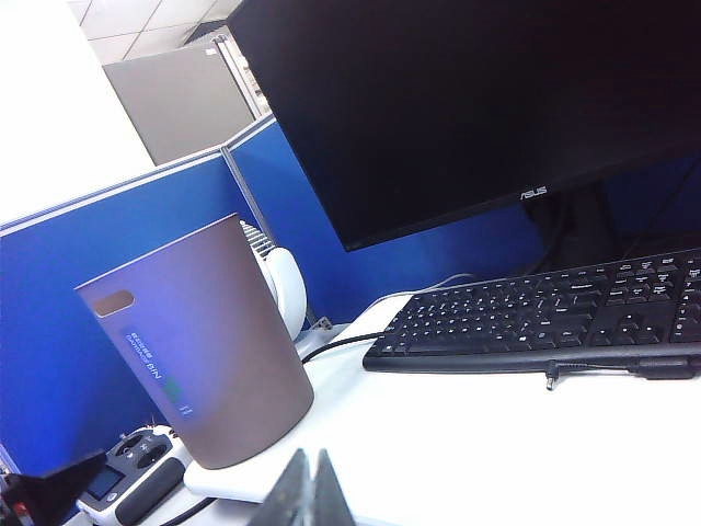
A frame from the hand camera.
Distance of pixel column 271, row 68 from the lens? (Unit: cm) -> 66cm
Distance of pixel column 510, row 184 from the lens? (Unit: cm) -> 53cm
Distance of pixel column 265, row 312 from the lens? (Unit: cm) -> 58cm
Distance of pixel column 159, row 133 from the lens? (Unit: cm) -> 205cm
